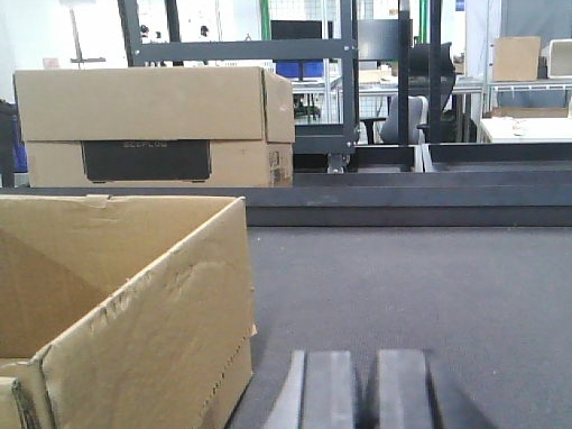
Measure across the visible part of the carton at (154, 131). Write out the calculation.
Real size ≈ 22.4 cm
Endpoints: (154, 67), (154, 185)
Size in pixels = 185 - 67 = 118 px
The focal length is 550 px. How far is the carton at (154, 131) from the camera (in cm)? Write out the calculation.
Distance = focal length × real size / size in pixels = 550 × 22.4 / 118 = 104.4 cm
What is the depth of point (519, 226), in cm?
101.3
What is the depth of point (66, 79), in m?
1.02
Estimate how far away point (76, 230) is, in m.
0.56
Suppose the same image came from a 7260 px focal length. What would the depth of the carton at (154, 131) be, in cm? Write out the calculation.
Distance = focal length × real size / size in pixels = 7260 × 22.4 / 118 = 1378.2 cm
